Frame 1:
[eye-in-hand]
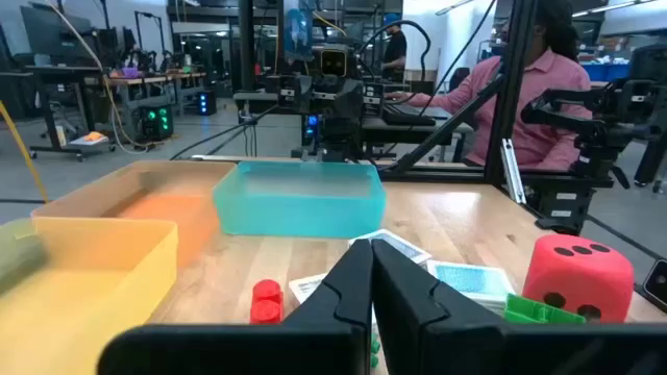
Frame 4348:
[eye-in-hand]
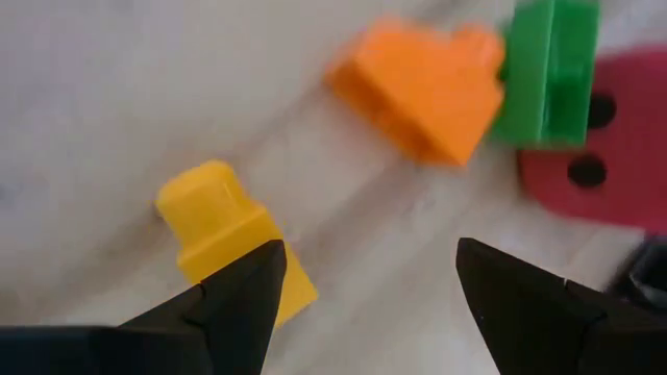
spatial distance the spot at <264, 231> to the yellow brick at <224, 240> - 12mm.
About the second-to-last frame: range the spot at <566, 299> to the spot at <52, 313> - 492mm.
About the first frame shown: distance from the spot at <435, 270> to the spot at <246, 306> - 215mm.
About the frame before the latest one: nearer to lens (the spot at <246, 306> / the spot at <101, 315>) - The spot at <101, 315>.
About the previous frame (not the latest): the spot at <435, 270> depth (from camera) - 394mm.
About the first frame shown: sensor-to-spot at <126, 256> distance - 393mm.
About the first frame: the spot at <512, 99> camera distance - 688mm.
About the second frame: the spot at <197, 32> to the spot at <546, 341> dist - 126mm.
